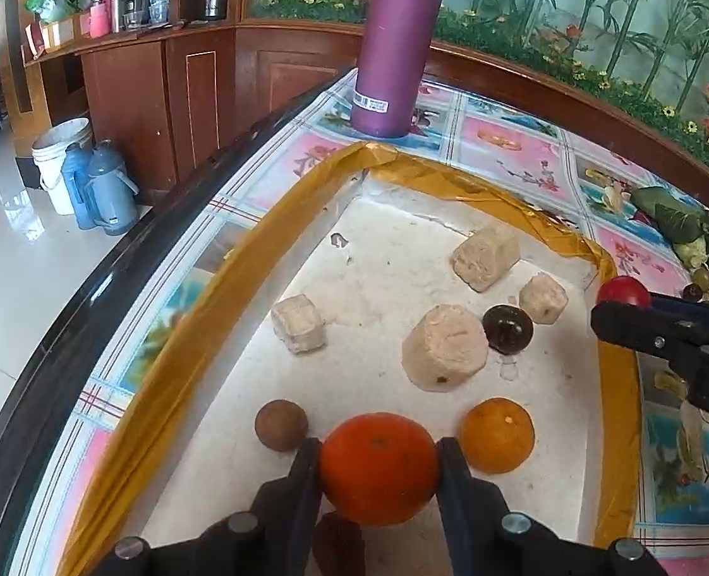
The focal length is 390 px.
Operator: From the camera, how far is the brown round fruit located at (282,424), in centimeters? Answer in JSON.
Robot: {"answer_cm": 13.7}
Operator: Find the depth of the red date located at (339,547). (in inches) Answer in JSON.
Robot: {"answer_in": 4.4}
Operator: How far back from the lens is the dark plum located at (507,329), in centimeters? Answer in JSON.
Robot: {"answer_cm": 18.7}
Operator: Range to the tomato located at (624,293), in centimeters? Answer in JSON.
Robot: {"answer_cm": 14.4}
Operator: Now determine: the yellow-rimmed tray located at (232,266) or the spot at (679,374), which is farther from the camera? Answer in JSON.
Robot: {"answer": "yellow-rimmed tray located at (232,266)"}
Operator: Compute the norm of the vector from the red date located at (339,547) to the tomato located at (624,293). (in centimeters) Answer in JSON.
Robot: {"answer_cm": 15.8}
